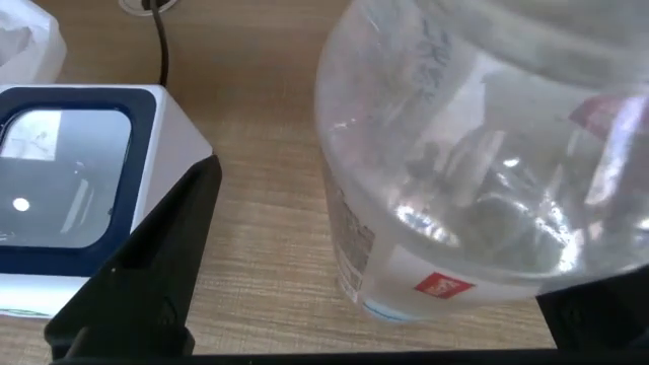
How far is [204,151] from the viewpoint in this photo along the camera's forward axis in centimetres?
19.7

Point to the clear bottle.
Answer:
[477, 173]

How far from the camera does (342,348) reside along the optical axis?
0.17 metres

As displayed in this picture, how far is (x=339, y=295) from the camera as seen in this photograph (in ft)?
0.60

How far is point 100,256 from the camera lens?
13.5 cm

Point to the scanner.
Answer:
(70,193)

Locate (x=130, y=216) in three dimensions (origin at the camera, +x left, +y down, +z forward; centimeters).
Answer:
(8.1, 1.5, 13.9)

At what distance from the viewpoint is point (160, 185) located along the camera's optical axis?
0.15m

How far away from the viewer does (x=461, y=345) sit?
0.17 metres

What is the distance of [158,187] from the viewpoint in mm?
152

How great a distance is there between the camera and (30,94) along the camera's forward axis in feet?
0.53
